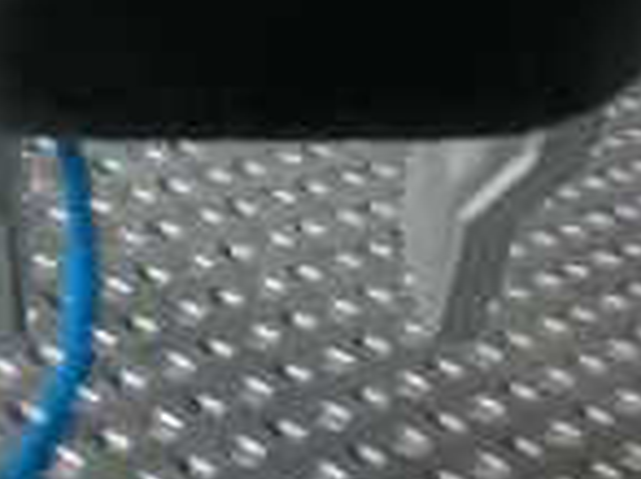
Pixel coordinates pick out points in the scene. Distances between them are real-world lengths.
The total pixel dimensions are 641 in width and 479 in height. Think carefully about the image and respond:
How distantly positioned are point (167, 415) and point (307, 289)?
6.8 cm

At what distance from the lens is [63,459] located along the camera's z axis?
0.29 meters

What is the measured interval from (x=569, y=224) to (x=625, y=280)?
0.03 meters

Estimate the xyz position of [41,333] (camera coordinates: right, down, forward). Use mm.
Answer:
(-67, 23, 317)

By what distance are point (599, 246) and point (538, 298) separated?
42 mm

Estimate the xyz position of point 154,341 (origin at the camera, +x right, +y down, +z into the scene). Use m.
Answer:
(-0.041, 0.026, 0.329)

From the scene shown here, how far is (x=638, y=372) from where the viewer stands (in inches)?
15.23

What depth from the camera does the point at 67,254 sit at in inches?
13.18

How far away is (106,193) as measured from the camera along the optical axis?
0.36 m

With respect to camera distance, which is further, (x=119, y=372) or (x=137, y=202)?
(x=137, y=202)

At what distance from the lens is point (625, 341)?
0.40 metres

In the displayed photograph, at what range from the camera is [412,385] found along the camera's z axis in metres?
0.35

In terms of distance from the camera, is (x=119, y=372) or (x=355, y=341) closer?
(x=119, y=372)

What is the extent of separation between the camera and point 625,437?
36.3cm

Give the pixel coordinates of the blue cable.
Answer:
(76,333)

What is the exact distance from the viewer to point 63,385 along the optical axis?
29.8cm
